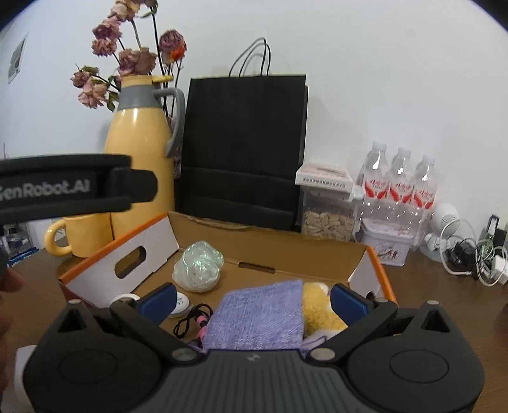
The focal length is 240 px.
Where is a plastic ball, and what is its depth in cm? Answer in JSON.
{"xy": [198, 267], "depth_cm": 28.0}
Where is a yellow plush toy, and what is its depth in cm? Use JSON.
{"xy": [319, 313], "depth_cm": 21.3}
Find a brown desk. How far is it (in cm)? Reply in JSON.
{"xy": [444, 295], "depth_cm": 31.0}
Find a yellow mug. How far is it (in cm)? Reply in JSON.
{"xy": [79, 235], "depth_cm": 33.2}
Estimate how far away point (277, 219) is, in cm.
46.7
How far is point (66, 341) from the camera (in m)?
0.048
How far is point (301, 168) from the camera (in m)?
0.418
